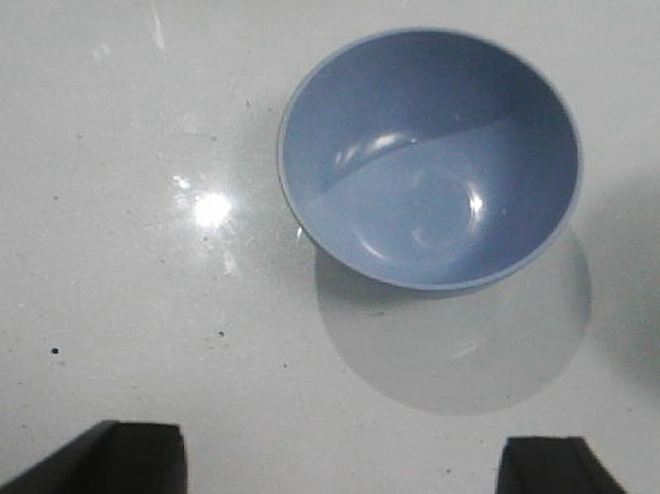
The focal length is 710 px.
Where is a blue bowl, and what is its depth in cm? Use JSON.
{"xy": [428, 148], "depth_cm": 36.9}
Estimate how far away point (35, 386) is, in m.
0.33
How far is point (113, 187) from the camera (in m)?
0.37
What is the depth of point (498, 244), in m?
0.34
